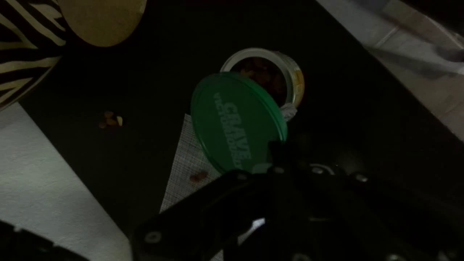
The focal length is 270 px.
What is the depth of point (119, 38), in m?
0.402
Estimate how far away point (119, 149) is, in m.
0.465
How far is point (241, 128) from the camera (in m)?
0.181
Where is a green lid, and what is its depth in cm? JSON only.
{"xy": [237, 118], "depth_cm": 18.0}
